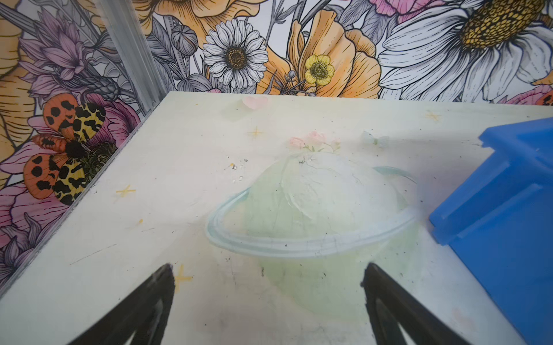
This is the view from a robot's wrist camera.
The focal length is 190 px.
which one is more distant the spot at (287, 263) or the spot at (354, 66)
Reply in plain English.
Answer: Of the spot at (287, 263) and the spot at (354, 66), the one sitting further away is the spot at (354, 66).
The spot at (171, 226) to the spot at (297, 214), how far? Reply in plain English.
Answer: The estimated distance from the spot at (297, 214) to the spot at (171, 226) is 14.7 cm.
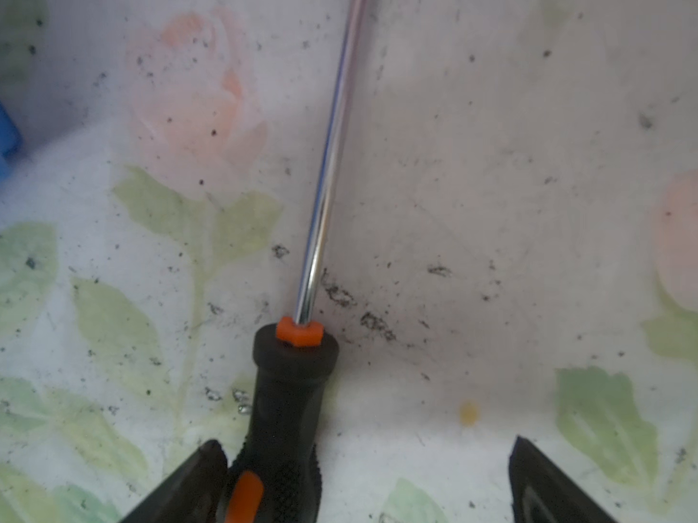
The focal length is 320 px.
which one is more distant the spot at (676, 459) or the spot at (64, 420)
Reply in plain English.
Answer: Of the spot at (676, 459) and the spot at (64, 420), the one sitting further away is the spot at (64, 420).
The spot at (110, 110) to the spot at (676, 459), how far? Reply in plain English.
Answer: The estimated distance from the spot at (676, 459) to the spot at (110, 110) is 20.9 cm.
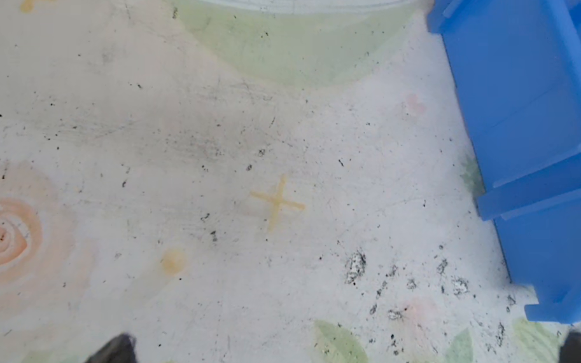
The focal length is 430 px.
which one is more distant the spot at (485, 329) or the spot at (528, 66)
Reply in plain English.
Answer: Of the spot at (485, 329) and the spot at (528, 66), the one sitting further away is the spot at (485, 329).
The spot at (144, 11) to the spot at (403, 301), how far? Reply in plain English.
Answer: The estimated distance from the spot at (403, 301) to the spot at (144, 11) is 23.8 cm.
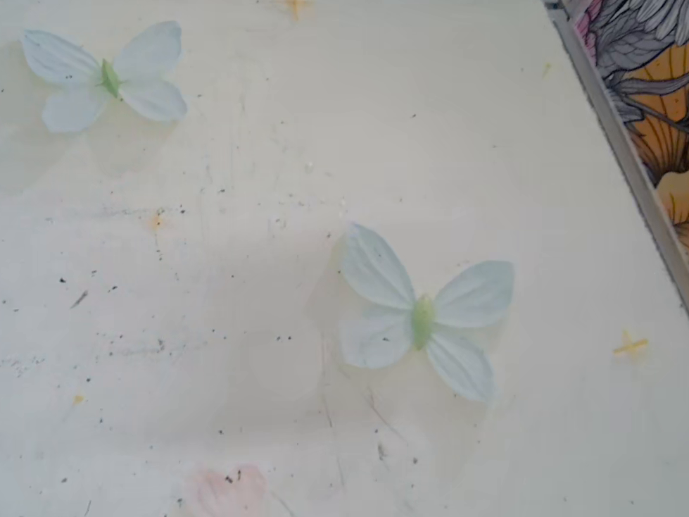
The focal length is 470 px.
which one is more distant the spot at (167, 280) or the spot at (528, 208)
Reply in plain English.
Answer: Of the spot at (167, 280) and the spot at (528, 208), the one sitting further away is the spot at (528, 208).
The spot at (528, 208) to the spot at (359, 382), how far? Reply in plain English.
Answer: The estimated distance from the spot at (359, 382) to the spot at (528, 208) is 15.6 cm.
